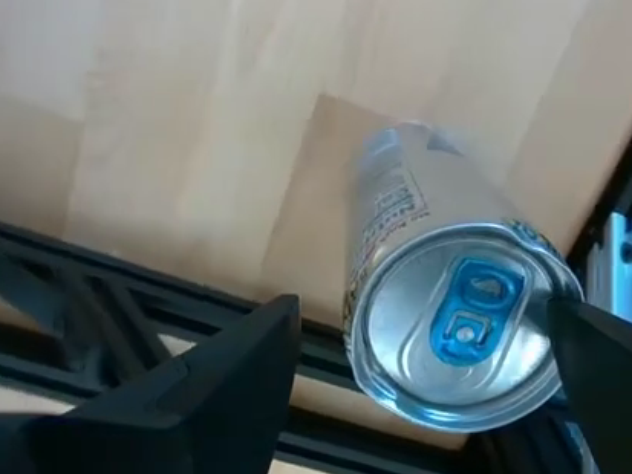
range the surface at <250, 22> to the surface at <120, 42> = 0.055 m
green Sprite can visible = N
